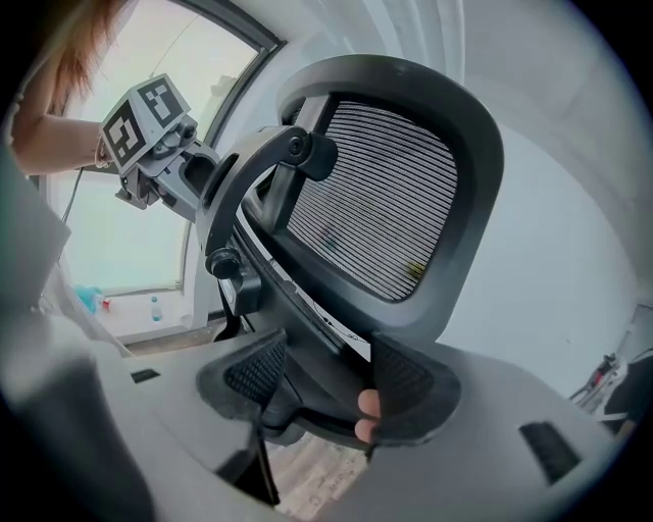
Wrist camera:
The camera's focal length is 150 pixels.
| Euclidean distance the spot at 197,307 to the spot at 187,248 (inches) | 13.9 |
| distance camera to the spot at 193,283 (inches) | 26.1 |
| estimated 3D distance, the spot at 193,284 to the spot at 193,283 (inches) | 0.2 |
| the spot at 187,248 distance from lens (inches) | 28.6 |
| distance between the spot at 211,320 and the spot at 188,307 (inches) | 8.5 |
